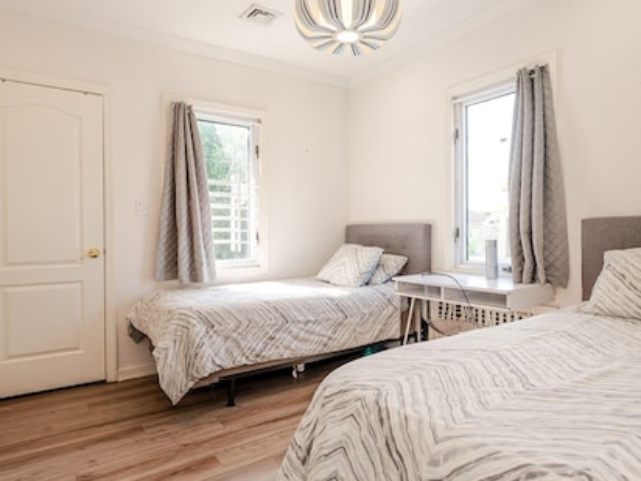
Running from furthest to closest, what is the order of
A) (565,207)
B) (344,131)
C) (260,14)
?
1. (344,131)
2. (260,14)
3. (565,207)

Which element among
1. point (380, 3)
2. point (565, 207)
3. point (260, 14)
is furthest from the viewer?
point (260, 14)

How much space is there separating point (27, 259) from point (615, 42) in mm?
3960

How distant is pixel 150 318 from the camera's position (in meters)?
2.95

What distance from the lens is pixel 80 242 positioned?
312 centimetres

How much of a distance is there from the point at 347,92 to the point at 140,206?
2419 millimetres

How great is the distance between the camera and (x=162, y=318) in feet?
8.97

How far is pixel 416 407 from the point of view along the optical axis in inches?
39.6

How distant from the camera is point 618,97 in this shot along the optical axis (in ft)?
7.67

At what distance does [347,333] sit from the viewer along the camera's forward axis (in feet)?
10.2

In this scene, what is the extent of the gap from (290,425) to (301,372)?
87cm

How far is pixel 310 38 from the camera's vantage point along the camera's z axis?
234 cm

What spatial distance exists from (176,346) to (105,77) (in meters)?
2.12

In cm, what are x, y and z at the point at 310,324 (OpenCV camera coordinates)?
(-7, 58, 297)

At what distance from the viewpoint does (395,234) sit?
3.79m

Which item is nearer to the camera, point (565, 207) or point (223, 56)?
point (565, 207)

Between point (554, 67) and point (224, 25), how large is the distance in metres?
2.38

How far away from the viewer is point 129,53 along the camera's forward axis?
10.8 ft

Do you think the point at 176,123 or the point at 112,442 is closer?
the point at 112,442

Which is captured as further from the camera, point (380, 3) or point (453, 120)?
point (453, 120)

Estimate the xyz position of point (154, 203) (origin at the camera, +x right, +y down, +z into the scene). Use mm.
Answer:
(-1321, -304, 3416)

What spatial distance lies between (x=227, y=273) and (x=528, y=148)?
2570 millimetres

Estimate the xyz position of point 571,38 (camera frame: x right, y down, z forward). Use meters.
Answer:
(1.57, -1.26, 2.54)
